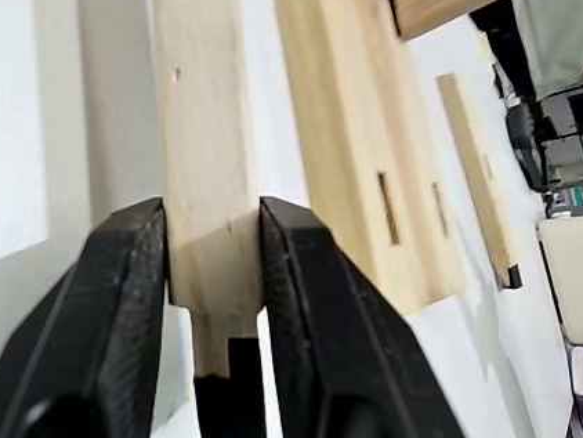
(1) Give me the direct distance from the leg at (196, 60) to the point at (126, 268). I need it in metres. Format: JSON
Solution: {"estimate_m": 0.051}
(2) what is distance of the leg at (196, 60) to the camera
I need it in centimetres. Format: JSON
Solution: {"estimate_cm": 9.1}
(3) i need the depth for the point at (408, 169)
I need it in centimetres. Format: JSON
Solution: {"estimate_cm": 25.9}
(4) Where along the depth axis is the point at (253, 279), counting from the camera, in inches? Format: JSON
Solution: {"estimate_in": 3.4}
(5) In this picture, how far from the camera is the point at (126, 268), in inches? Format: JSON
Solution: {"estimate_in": 2.6}
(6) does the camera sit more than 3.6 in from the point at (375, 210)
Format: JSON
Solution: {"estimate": true}
